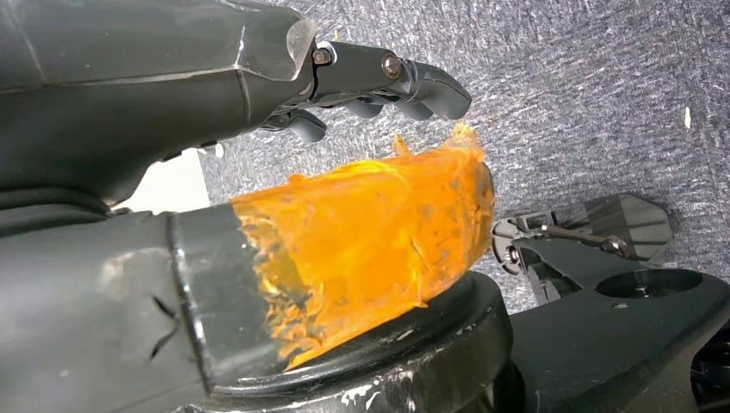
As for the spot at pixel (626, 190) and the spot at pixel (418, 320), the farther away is the spot at pixel (626, 190).
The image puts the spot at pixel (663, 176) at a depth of 39.2 cm.
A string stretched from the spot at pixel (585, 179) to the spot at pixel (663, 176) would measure 7.3 cm.
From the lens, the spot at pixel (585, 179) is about 43.8 cm away.
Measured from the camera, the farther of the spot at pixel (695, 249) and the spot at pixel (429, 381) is the spot at pixel (695, 249).
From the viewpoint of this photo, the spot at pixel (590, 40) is 40.7 cm away.
